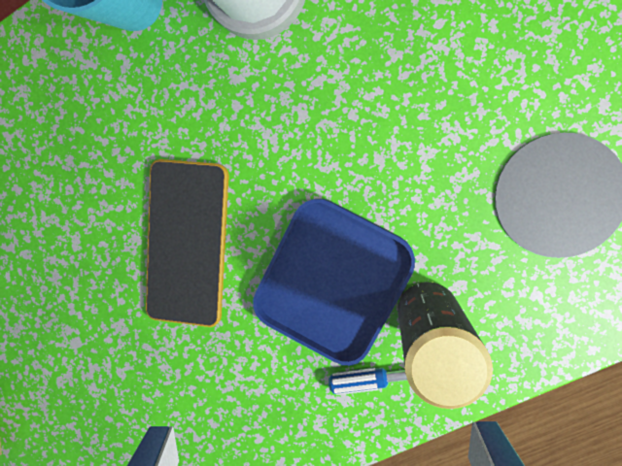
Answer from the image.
- the can located at (441, 348) z-depth (inches): 11.3
- the coaster located at (560, 195) distance from lens (inches): 15.3
- the phone located at (186, 242) camera range (inches): 17.2
- camera depth of the tray located at (333, 281) (inches): 16.8
- dist the coaster located at (560, 195) to the phone located at (186, 242) (inches): 13.0
- range to the screwdriver located at (362, 380) (inches): 16.4
